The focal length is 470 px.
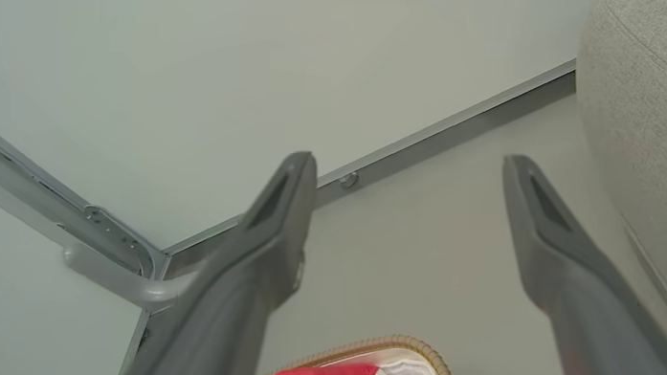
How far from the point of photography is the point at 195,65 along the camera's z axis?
690 millimetres

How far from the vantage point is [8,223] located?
2.371ft

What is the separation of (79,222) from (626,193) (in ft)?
2.797

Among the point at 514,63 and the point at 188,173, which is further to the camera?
the point at 188,173

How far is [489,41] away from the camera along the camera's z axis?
64.3cm

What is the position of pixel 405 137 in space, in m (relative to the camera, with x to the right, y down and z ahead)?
(0.120, -0.083, 0.771)

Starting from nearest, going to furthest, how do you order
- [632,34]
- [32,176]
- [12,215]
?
[632,34], [12,215], [32,176]

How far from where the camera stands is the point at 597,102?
342 millimetres

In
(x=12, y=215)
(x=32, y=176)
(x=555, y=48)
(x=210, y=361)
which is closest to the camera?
(x=210, y=361)

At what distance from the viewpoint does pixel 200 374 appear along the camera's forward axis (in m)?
0.068

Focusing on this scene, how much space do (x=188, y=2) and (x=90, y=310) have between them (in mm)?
492

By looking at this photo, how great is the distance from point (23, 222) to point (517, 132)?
0.760 meters

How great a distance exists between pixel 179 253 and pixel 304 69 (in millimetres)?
508

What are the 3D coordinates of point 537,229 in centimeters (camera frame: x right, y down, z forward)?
(3.7, 0.8, 8.3)

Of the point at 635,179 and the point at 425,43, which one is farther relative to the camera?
the point at 425,43

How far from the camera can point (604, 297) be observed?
2.70 inches

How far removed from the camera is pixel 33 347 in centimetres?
69.7

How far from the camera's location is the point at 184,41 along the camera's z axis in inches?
26.12

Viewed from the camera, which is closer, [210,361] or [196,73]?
[210,361]

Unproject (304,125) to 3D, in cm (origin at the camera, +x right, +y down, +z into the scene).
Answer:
(-4.5, -9.9, 76.0)

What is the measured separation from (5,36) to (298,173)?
74.0cm

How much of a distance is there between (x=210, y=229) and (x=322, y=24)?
473mm

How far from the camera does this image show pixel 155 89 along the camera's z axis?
72.0 cm
